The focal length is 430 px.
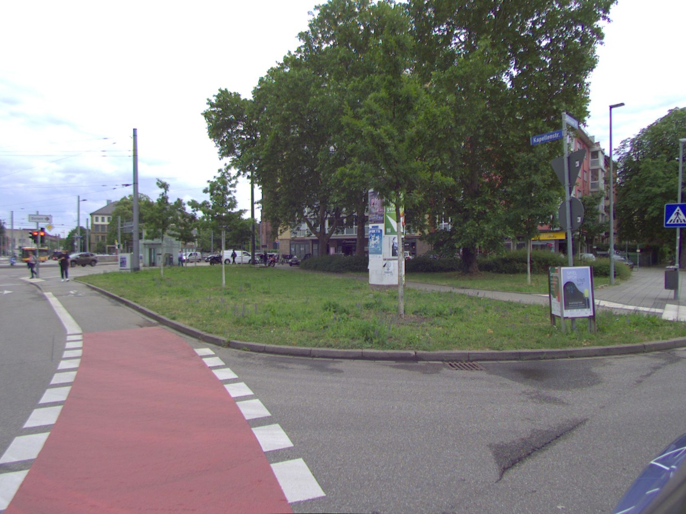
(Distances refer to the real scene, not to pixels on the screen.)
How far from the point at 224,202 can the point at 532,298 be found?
1160 centimetres

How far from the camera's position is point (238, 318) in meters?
8.64

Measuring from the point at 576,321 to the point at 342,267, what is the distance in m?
23.4

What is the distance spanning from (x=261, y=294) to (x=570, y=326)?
33.1 feet

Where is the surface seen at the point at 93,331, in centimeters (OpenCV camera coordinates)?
(-493, 141, 818)

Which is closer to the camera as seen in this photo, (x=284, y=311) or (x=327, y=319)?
(x=327, y=319)

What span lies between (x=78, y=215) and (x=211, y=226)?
4928cm

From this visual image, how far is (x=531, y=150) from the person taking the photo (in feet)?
71.8

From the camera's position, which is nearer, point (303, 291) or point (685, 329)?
point (685, 329)

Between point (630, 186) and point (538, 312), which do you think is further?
point (630, 186)

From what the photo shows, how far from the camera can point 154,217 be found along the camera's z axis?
2393 cm

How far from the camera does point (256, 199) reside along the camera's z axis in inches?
1798

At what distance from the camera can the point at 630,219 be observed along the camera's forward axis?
166 ft

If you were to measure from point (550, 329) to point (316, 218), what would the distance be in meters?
40.9

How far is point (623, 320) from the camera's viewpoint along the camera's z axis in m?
9.06

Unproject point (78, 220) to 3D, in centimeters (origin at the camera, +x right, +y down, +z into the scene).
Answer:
(-3549, -473, 5524)

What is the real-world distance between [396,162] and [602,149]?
59470mm

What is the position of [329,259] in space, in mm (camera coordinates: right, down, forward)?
(-1156, 182, 34488)

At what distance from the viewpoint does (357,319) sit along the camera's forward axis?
27.5 ft

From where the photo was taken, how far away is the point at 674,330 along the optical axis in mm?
7967

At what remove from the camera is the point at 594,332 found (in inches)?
297

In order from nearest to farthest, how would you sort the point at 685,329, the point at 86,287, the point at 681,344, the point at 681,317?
the point at 681,344 < the point at 685,329 < the point at 681,317 < the point at 86,287

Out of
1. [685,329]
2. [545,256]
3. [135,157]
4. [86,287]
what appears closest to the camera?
[685,329]
